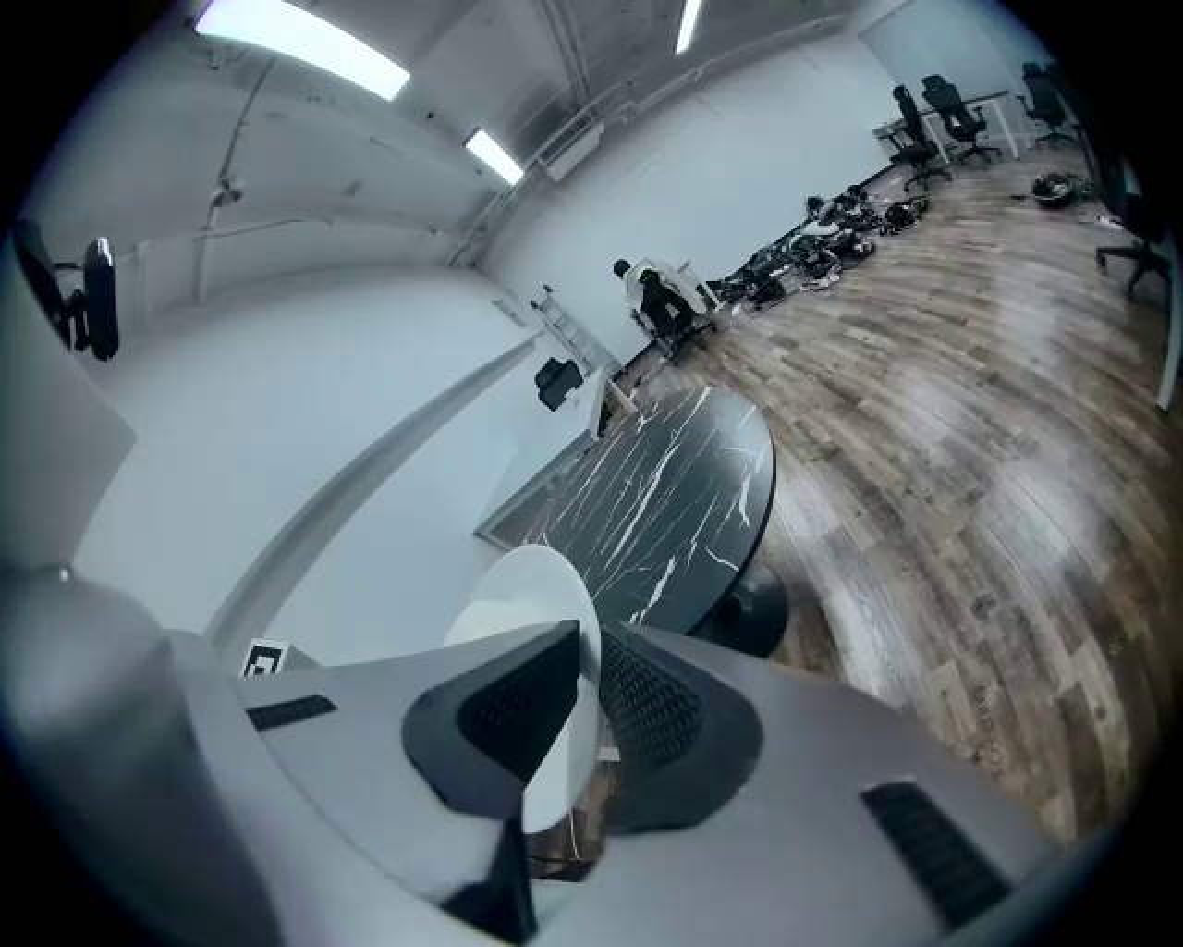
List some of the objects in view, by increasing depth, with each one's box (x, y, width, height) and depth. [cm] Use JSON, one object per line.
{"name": "white desk", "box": [473, 368, 135, 181], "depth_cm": 127.8}
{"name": "black office chair", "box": [534, 359, 50, 53], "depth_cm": 251.8}

